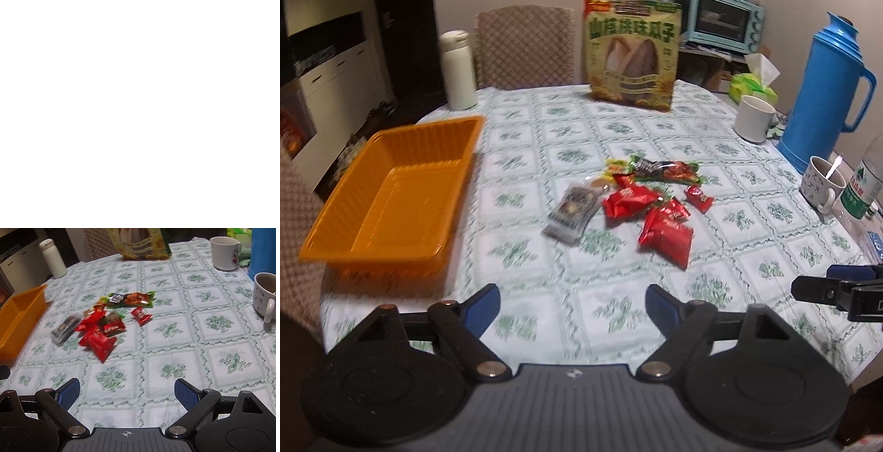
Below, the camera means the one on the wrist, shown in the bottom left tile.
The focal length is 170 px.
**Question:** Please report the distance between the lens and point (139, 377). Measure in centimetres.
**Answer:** 25.8 cm

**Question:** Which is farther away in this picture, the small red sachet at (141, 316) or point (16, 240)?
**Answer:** point (16, 240)

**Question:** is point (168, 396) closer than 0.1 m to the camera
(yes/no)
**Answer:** no

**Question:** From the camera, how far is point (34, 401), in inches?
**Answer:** 3.0 in

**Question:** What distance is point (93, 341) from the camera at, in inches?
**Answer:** 11.7 in

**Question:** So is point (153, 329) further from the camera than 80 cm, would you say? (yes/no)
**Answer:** no

